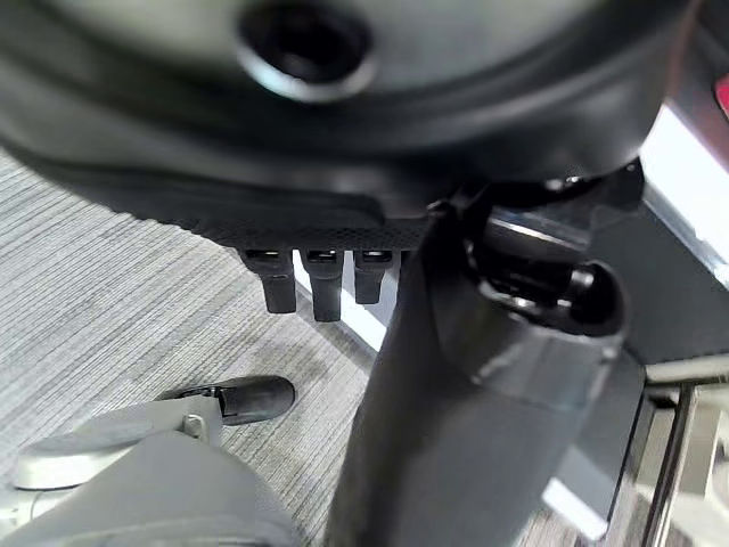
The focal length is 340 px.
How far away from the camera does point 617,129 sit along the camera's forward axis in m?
0.055

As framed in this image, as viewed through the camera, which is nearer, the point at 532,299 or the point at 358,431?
the point at 532,299

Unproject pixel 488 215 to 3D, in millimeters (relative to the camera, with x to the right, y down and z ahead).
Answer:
(20, -13, 65)

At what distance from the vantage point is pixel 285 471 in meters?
0.571

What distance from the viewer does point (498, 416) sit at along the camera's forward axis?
0.223ft

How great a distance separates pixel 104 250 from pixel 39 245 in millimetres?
92

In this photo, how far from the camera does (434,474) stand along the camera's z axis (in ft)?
0.260

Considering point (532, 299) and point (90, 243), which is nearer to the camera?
point (532, 299)

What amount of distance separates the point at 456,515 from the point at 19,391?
70.3cm

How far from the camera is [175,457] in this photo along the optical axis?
0.597 ft

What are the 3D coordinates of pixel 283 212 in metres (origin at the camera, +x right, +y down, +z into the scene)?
(-0.020, -0.015, 0.071)

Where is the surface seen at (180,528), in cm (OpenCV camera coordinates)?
(-7.5, 9.1, 12.9)

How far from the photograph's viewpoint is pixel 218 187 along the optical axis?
0.210ft

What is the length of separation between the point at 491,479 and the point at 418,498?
2.0 cm

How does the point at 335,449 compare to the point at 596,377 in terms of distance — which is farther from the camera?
the point at 335,449

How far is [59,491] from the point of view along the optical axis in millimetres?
220

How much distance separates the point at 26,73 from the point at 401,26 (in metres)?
0.051

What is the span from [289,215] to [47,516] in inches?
6.22

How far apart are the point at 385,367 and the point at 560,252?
0.046 metres

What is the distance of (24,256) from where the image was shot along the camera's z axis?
0.541m

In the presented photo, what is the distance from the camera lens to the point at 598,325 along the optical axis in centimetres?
6.5

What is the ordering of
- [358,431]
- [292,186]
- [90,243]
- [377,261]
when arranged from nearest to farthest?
[292,186] < [358,431] < [377,261] < [90,243]

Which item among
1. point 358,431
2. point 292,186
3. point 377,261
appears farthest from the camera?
point 377,261
